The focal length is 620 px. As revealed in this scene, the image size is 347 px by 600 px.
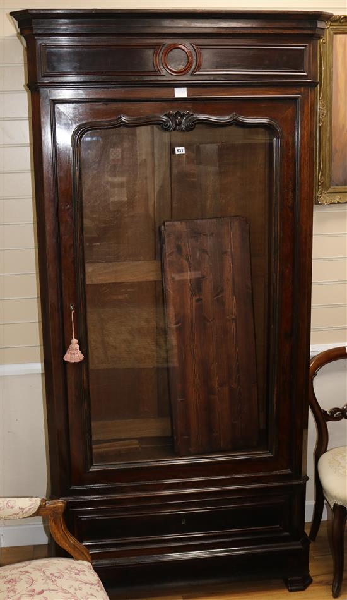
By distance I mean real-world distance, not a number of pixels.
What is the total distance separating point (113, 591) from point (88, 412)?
65cm

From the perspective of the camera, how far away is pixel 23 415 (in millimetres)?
2398

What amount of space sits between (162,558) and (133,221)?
1.12 meters

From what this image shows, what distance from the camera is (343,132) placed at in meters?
2.34

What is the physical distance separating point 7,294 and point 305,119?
47.5 inches

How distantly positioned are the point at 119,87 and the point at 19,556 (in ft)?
5.79

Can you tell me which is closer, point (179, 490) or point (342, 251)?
point (179, 490)

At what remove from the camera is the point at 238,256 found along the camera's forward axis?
1951 mm

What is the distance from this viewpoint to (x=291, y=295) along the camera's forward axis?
1967mm

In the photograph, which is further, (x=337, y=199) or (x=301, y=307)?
(x=337, y=199)

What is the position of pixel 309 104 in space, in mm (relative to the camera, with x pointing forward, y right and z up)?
(1866, 407, 584)

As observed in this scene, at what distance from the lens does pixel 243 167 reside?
6.26ft

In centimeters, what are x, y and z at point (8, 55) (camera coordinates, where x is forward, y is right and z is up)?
(216, -57, 84)

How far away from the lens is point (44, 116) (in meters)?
1.76

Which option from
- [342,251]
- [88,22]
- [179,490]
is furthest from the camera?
[342,251]

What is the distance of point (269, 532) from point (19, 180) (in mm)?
1504

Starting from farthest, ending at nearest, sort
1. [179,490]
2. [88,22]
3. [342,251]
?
1. [342,251]
2. [179,490]
3. [88,22]

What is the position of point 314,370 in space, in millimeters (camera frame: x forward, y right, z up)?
(2303, 520, -260)

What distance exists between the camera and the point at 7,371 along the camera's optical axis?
2334 millimetres

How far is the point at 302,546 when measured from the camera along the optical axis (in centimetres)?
214

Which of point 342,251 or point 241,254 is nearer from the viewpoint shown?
point 241,254

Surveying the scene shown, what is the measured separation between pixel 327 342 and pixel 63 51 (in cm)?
148

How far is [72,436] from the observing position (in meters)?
1.96
